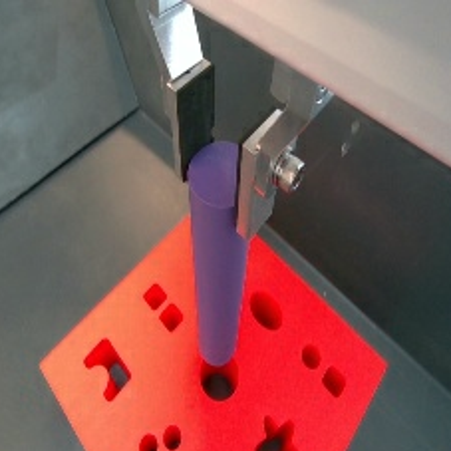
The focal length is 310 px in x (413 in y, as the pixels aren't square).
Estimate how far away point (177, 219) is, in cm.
42.1
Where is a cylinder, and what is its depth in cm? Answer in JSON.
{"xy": [219, 255], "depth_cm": 16.1}
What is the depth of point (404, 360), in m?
0.341
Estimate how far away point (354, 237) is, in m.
0.327
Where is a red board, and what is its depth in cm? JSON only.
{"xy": [130, 378], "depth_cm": 30.0}
